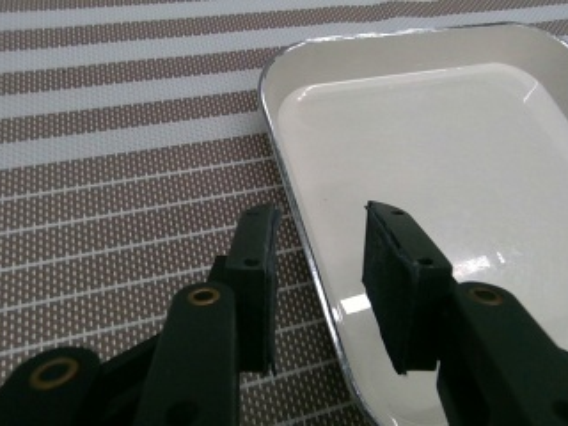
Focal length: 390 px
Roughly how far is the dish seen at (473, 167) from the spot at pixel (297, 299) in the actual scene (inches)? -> 3.7
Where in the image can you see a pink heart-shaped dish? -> No pink heart-shaped dish in this image.
